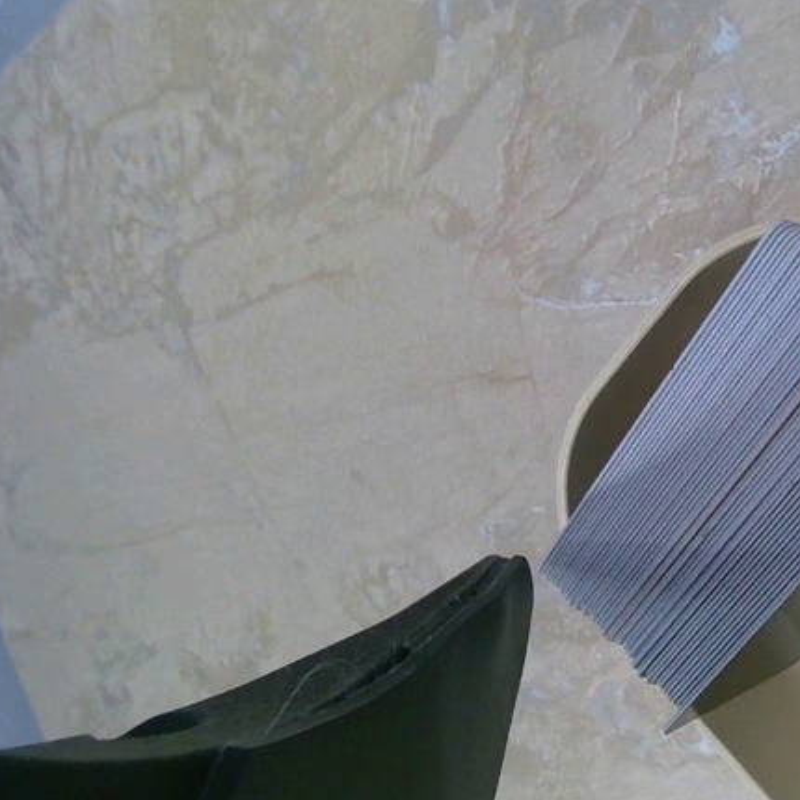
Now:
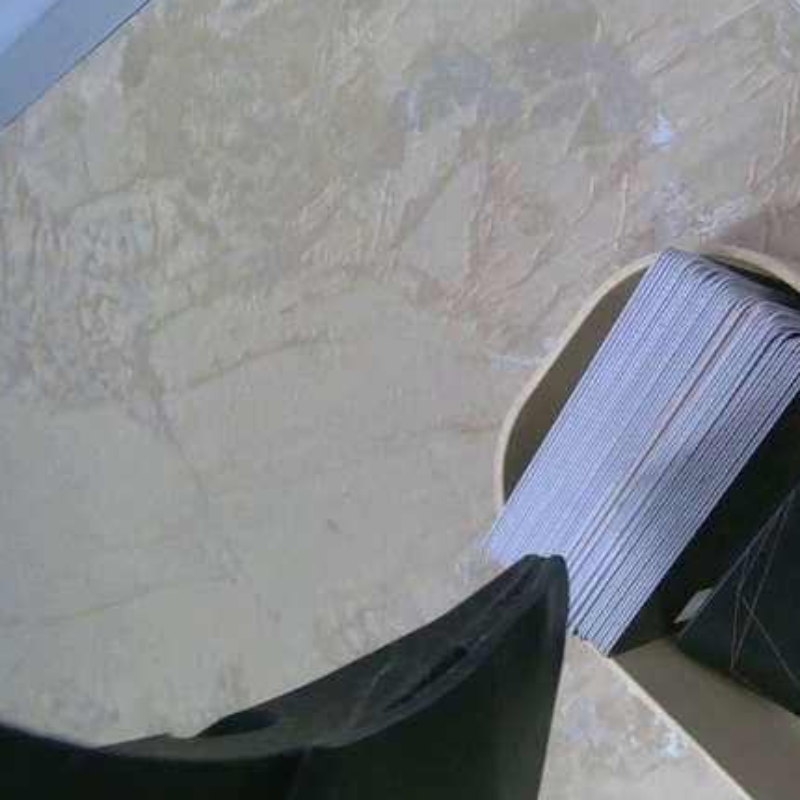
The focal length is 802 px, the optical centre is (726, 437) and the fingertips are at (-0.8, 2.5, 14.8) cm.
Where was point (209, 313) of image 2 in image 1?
[235, 240]
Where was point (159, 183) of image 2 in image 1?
[185, 96]
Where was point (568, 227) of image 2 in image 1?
[612, 153]
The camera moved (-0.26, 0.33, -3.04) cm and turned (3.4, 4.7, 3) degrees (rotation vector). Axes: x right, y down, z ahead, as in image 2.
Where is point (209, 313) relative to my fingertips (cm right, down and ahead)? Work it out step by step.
In image 1: (235, 240)
Lens distortion: small
Corrected for the turn = (235, 240) rotated by (-3.4, -4.7, -3) degrees = (137, 309)
Parallax in x = 137 - 209 = -72 px
Pixels from centre = 137 - 726 = -589 px
Depth = (focal length * move right - pixels from centre * move ahead) / parallax = (802 * (-0.26) - (-589) * (-3.04)) / (-72) = (-208.52 - 1790.56) / (-72) = -1999.08 / (-72) = 27.8 cm
Right of the camera ~ -18.2 cm
Down from the camera ~ -4.4 cm
Offset = (right, down, depth) - fingertips = (-18.2, -4.4, 27.8) - (-0.8, 2.5, 14.8) = (-17.4, -6.9, 13.0) cm
Between the fingers? no
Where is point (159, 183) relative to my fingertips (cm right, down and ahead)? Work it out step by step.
In image 1: (185, 96)
Lens distortion: small
Corrected for the turn = (185, 96) rotated by (-3.4, -4.7, -3) degrees = (81, 163)
Parallax in x = 81 - 159 = -78 px
Pixels from centre = 81 - 726 = -645 px
Depth = (focal length * move right - pixels from centre * move ahead) / parallax = (802 * (-0.26) - (-645) * (-3.04)) / (-78) = (-208.52 - 1960.8) / (-78) = -2169.32 / (-78) = 27.8 cm
Right of the camera ~ -20.0 cm
Down from the camera ~ -8.9 cm
Offset = (right, down, depth) - fingertips = (-20.0, -8.9, 27.8) - (-0.8, 2.5, 14.8) = (-19.2, -11.4, 13.0) cm
Between the fingers? no
